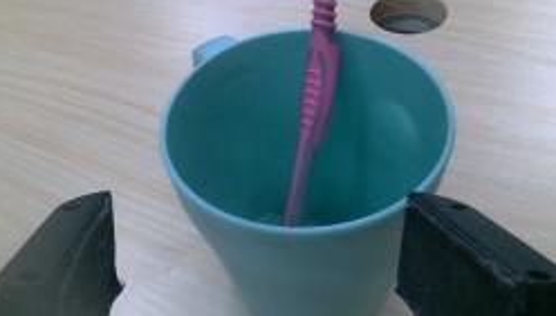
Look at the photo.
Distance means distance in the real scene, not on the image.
The distance separating pixel (x=337, y=287) and pixel (x=323, y=155) is roughly 7.3 centimeters.
The distance between the lens and pixel (x=337, y=287) is 14.9 centimeters.
From the viewpoint of this photo, pixel (x=119, y=19) is 38.4 centimeters away.
The image puts pixel (x=480, y=270) at a depth of 7.8 centimeters.
Comparing how far pixel (x=323, y=155) and pixel (x=534, y=187) are from the camera, the farther is pixel (x=534, y=187).
Pixel (x=467, y=272) lies at a distance from pixel (x=534, y=187) of about 19.4 centimeters.
In camera coordinates, pixel (x=467, y=272) has a depth of 8.1 centimeters.
In camera coordinates, pixel (x=536, y=19) has a depth of 33.5 centimeters.
